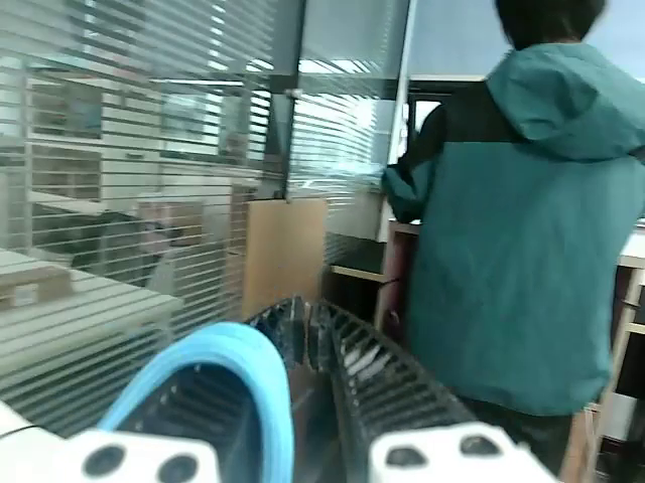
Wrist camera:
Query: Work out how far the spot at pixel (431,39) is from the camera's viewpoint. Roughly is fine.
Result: Approximately 225cm
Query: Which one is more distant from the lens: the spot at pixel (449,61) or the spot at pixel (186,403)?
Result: The spot at pixel (449,61)
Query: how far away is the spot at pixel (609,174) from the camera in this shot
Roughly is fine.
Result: Approximately 74cm
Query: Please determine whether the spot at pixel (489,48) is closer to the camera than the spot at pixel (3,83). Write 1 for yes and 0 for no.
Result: 0
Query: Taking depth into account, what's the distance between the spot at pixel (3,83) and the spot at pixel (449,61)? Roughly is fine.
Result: Approximately 199cm
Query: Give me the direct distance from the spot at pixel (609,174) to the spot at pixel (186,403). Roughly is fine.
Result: Approximately 82cm
